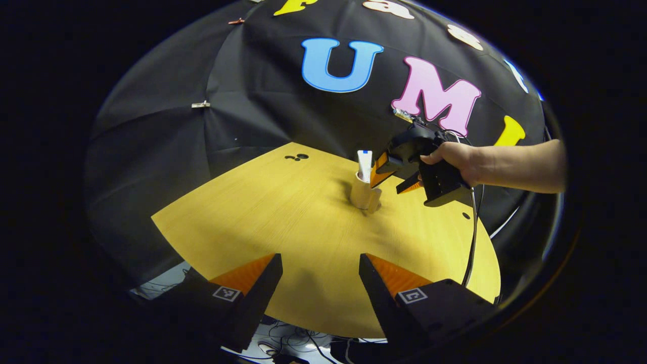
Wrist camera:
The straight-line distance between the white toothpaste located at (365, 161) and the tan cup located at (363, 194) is 10 centimeters.
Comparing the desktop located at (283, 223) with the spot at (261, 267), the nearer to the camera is the spot at (261, 267).
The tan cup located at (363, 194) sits 43 centimeters from the camera.
